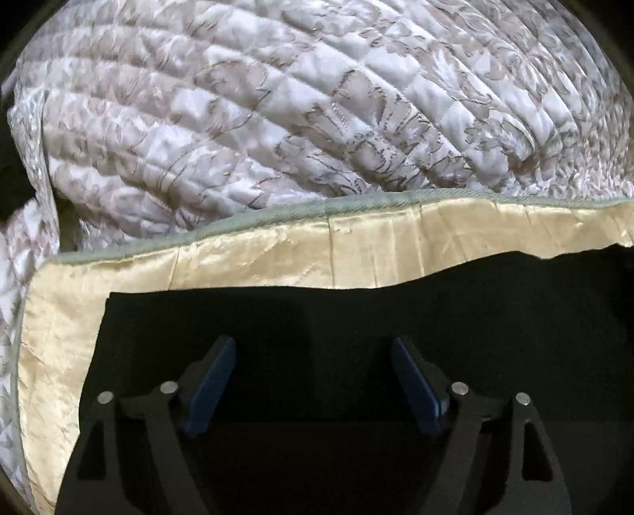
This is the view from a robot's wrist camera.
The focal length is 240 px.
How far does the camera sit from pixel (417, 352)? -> About 9.3 cm.
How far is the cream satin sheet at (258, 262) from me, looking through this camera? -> About 14.1 cm.
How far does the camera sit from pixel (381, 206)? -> About 15.2 cm.
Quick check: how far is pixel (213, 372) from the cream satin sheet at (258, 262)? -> About 7.3 cm.
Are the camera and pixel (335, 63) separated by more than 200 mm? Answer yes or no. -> No.
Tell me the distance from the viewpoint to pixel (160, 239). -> About 16.2 cm.
